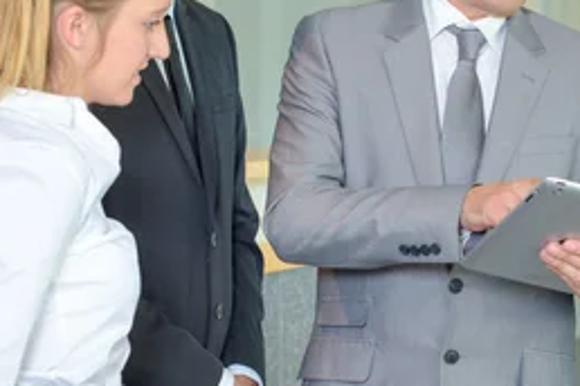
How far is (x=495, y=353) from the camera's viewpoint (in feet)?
9.22

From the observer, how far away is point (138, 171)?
2922 mm

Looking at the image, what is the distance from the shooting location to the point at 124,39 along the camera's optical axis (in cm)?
239

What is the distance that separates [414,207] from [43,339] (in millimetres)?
649

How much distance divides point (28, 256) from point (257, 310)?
1085mm

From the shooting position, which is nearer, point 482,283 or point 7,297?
point 7,297

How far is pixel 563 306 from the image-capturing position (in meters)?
2.87

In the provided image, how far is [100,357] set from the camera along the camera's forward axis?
231 cm

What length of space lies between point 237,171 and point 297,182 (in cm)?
35

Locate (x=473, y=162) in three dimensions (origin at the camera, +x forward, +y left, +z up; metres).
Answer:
(2.84, -0.28, 0.05)

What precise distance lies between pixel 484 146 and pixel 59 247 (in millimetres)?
860

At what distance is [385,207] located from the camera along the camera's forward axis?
2.71 metres

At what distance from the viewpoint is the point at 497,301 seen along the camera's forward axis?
2.81 metres

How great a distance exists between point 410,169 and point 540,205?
0.39m

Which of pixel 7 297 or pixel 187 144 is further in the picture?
pixel 187 144

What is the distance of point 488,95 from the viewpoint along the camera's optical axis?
9.50 ft

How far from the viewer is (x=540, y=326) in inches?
112

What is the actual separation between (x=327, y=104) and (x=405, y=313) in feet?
1.14

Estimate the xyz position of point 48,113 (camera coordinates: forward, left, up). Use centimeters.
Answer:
(228, 29, 10)

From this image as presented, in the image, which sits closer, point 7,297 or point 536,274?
point 7,297

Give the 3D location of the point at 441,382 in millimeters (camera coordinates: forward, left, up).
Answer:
(2790, -226, -284)
